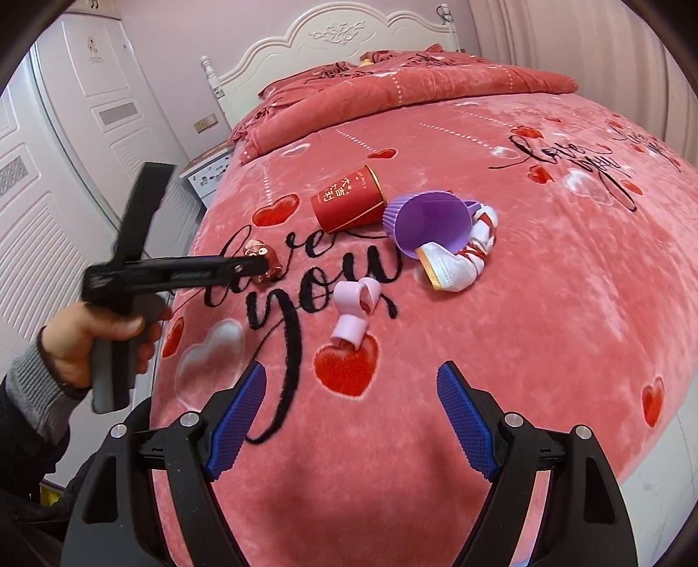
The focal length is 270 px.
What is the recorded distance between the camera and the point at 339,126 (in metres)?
0.70

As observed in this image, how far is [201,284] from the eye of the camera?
0.18 m

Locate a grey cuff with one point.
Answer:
(38,391)

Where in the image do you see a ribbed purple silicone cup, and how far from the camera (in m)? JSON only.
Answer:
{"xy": [429, 224], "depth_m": 0.237}

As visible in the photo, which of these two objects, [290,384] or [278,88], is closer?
[290,384]

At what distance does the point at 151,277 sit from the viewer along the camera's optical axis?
0.515ft

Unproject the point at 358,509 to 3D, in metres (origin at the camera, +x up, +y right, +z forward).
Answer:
(-0.141, 0.007, 0.136)

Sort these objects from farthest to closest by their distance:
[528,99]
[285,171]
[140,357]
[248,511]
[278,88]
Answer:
[278,88], [528,99], [285,171], [140,357], [248,511]

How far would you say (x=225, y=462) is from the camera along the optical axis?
65mm

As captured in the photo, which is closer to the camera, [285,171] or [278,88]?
[285,171]

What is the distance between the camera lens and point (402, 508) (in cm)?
13.1

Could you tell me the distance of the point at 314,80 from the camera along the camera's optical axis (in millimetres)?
929

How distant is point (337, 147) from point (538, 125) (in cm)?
53.2

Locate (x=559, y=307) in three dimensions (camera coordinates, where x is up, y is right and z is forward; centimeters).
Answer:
(-1.0, 18.4, 18.1)

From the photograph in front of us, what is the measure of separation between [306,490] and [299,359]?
112mm

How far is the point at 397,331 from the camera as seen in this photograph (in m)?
0.22

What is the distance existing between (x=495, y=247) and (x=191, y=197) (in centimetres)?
186.6

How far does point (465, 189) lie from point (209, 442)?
1.239 ft

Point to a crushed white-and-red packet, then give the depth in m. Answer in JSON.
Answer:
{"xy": [457, 261], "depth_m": 0.212}

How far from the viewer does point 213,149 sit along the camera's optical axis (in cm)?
149.3
